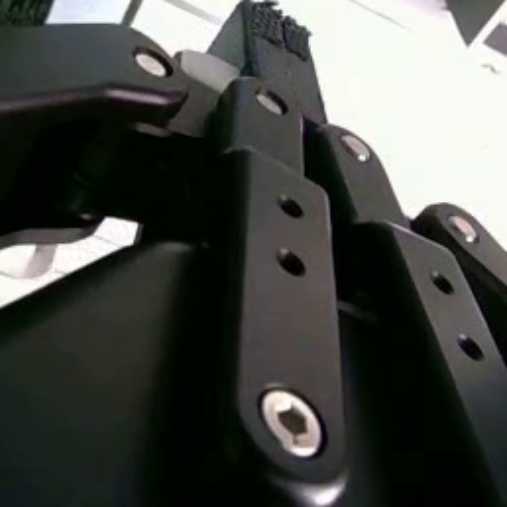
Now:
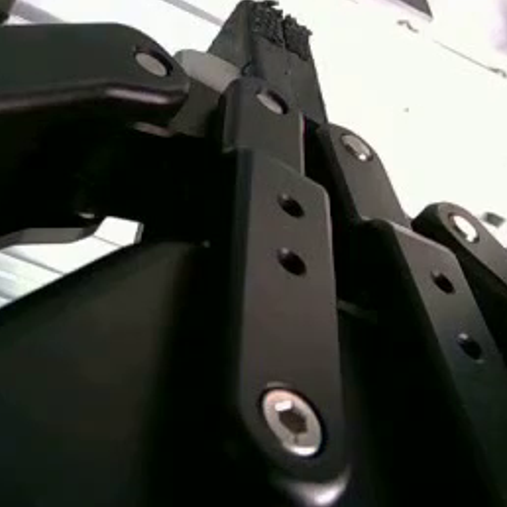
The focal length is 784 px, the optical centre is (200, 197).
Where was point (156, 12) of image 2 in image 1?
hidden
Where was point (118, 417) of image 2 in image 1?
on the gripper
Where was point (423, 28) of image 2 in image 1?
out of view
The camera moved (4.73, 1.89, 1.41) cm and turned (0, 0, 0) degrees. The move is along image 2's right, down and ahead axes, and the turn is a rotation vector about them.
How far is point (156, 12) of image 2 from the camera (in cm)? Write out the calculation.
In image 1: hidden, so can't triangulate
Estimated depth ≈ 37.5 cm
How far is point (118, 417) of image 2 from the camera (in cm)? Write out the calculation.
In image 1: it moves with the camera, so can't triangulate
Estimated depth ≈ 7.1 cm
